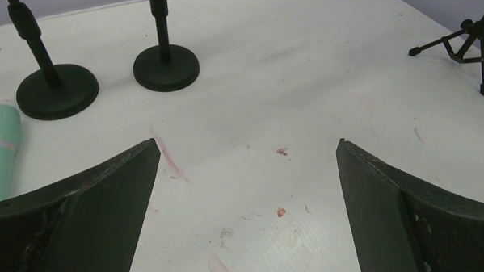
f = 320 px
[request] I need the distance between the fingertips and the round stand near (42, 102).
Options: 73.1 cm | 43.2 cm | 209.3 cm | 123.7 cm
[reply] 43.2 cm
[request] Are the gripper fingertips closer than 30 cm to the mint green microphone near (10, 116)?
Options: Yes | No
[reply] No
